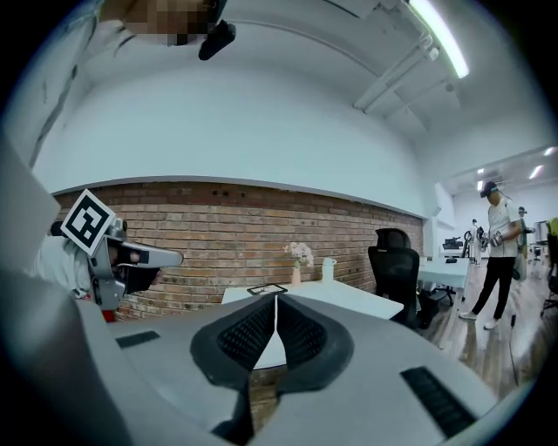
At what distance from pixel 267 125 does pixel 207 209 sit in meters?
0.723

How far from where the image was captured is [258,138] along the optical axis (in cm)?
78.7

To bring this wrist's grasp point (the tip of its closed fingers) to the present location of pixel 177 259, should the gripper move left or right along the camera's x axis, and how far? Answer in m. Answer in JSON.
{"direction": "left", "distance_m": 0.182}

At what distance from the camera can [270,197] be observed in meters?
0.918

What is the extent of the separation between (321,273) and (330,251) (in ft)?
0.637

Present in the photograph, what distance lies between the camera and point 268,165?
78.8 centimetres

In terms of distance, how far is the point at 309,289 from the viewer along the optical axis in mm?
764

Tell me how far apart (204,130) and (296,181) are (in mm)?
701

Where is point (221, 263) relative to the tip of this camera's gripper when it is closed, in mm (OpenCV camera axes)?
(-354, 184, 670)

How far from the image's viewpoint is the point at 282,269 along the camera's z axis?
886 mm

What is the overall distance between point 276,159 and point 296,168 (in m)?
0.141

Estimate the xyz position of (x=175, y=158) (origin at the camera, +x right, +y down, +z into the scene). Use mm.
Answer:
(-619, -407, 618)

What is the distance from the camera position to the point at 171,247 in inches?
27.16

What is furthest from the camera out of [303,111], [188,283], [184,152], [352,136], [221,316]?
[352,136]

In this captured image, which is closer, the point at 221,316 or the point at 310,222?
the point at 221,316

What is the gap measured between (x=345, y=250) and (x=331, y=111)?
139.1 centimetres

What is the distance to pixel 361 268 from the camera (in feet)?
3.641

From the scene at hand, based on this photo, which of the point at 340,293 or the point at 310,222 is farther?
the point at 310,222

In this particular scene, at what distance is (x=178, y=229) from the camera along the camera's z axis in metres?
0.716

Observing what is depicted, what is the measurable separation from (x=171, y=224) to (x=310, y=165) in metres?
1.022

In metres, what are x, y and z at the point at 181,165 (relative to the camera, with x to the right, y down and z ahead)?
(-0.569, -0.351, 0.629)

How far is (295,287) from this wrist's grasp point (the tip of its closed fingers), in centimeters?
80.3

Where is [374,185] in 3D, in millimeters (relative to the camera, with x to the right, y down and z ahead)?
(926, -398, 1091)

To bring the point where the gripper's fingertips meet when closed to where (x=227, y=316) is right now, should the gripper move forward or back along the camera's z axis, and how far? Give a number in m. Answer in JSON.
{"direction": "back", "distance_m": 0.040}

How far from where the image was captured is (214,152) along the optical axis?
694 millimetres

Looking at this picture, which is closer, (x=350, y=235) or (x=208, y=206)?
(x=208, y=206)

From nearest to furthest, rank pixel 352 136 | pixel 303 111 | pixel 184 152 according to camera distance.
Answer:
pixel 184 152, pixel 303 111, pixel 352 136
